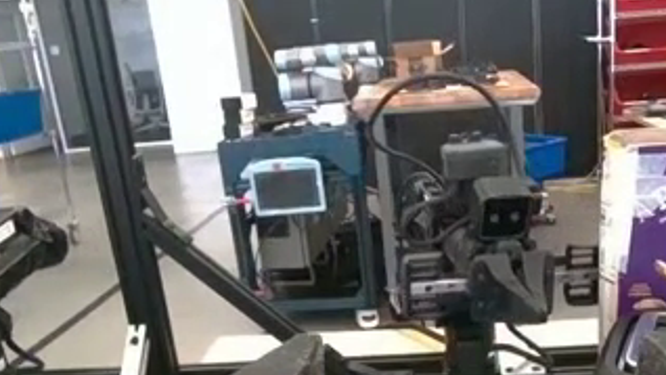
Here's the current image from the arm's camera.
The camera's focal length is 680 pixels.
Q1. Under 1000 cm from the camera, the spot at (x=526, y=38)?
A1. Yes

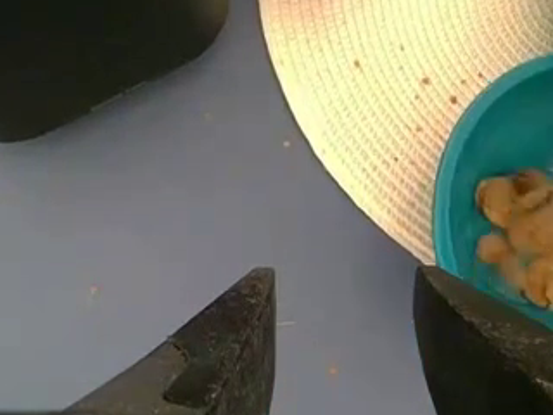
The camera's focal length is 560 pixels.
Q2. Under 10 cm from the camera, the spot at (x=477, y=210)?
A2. No

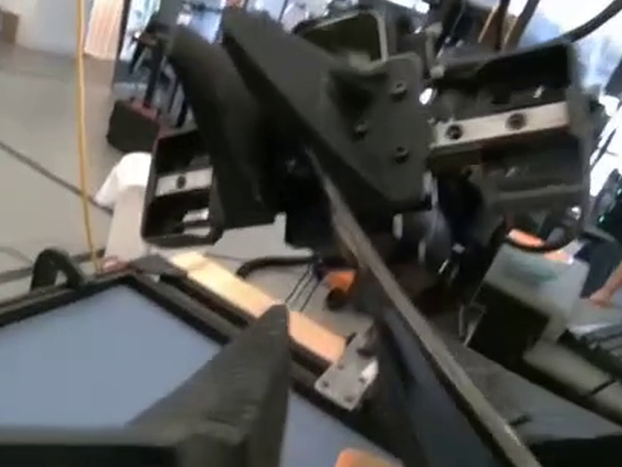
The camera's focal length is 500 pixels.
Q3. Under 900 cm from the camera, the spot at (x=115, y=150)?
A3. Yes

